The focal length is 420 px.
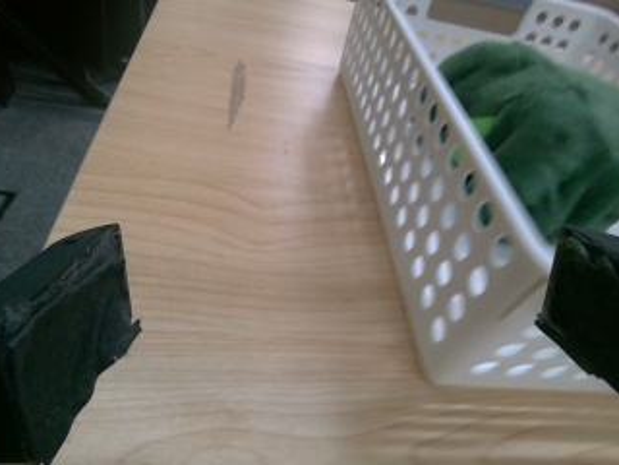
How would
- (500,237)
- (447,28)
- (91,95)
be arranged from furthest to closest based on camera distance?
1. (91,95)
2. (447,28)
3. (500,237)

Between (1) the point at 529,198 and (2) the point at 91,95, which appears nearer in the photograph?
(1) the point at 529,198

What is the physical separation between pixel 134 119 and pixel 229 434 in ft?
0.60

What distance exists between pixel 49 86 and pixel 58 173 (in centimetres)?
40.3

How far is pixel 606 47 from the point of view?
1.081 feet

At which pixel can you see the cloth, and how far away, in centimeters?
(560, 136), 20.7 centimeters

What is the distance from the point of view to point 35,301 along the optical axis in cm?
6.0

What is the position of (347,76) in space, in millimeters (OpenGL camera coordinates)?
(27, 114, -310)

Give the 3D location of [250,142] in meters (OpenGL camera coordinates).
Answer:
(-0.035, 0.054, -0.250)

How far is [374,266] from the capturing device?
0.21m

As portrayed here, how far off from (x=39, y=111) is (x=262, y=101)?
1155 mm

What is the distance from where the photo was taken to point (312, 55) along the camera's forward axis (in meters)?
0.35

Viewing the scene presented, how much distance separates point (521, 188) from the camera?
0.21m

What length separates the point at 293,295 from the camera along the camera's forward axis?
183 mm

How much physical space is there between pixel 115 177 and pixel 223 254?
0.07m

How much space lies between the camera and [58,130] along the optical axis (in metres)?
1.10

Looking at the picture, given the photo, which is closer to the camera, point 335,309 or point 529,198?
point 335,309

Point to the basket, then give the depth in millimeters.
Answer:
[422, 183], 182 millimeters

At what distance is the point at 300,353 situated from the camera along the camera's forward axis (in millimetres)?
166
